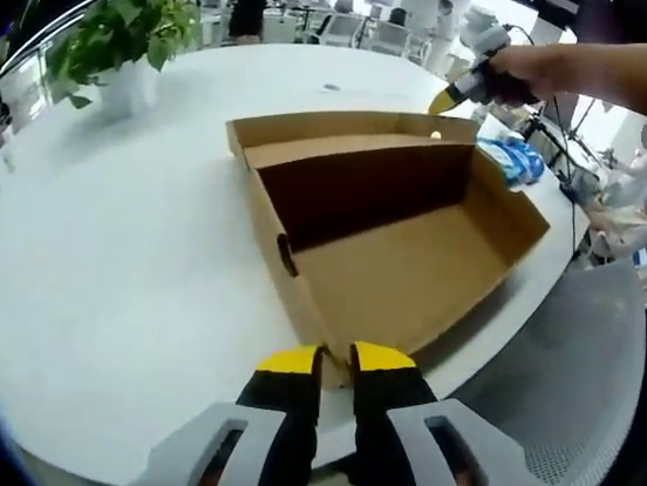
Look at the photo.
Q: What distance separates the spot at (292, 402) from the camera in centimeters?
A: 7
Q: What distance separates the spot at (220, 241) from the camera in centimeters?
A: 24
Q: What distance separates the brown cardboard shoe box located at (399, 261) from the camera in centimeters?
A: 25
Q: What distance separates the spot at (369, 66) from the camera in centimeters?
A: 72
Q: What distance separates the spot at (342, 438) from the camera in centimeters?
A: 15
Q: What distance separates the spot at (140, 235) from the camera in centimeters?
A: 22
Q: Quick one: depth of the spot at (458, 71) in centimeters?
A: 323
